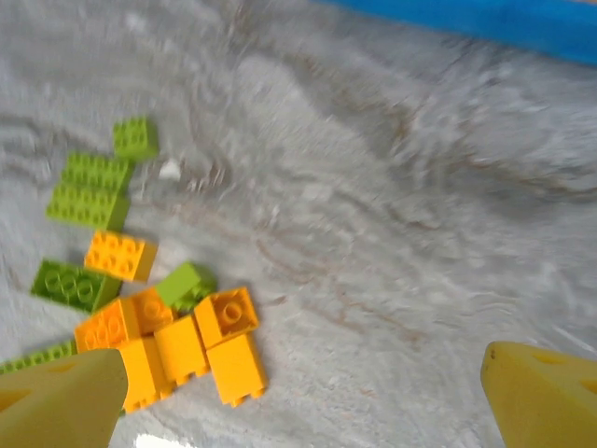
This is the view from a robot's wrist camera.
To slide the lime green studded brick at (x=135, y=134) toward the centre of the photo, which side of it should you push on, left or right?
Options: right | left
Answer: left
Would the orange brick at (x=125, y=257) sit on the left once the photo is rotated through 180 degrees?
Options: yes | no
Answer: no
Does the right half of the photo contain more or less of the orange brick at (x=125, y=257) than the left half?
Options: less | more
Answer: less
